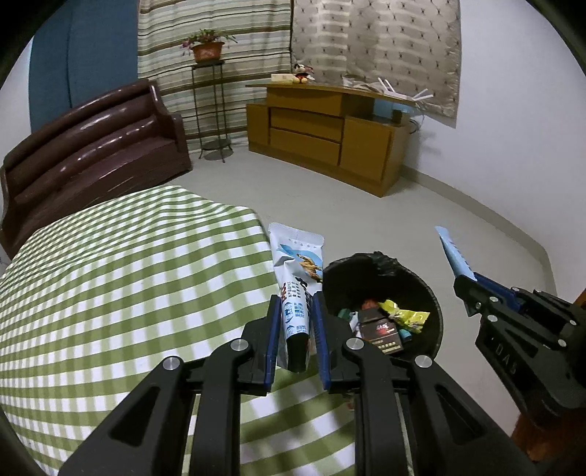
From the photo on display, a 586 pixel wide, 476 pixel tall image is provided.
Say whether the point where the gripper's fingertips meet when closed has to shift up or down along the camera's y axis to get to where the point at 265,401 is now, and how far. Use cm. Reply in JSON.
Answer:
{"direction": "down", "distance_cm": 6.8}

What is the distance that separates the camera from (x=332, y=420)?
0.112 metres

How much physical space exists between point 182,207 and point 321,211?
103.1cm

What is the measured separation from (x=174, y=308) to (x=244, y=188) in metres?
1.394

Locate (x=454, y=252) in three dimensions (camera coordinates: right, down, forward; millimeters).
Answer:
(154, 6, 181)

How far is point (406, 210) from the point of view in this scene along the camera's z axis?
1331 mm

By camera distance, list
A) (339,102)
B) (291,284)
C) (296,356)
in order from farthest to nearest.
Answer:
1. (339,102)
2. (291,284)
3. (296,356)

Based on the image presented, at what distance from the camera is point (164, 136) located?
5.027ft

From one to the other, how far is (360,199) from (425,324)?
117.8 cm

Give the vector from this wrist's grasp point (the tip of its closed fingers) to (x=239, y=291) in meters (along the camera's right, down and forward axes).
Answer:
(-0.049, 0.004, 0.058)

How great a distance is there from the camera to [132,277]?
19.1 centimetres

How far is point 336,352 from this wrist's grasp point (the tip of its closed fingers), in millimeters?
57

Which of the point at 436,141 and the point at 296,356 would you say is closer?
the point at 296,356

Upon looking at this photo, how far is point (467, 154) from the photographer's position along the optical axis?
1.208 meters

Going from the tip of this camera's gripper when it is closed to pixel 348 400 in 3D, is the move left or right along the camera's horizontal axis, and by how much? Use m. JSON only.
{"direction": "right", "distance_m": 0.035}

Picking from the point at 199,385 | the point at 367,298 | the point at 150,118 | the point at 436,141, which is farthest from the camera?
the point at 150,118

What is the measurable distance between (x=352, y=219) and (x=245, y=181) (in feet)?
2.679

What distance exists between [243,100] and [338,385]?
2297mm

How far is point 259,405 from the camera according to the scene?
0.394 ft

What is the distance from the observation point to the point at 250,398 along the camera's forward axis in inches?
4.88

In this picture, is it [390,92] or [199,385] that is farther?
[390,92]

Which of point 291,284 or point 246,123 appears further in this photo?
point 246,123

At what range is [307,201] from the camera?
1.359 metres

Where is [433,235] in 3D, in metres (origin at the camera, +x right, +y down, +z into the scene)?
(0.814, -0.066, 1.161)

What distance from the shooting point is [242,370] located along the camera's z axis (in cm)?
6.7

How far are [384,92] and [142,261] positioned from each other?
1.746 m

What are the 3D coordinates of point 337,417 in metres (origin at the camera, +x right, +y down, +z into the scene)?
(0.027, 0.110, 0.113)
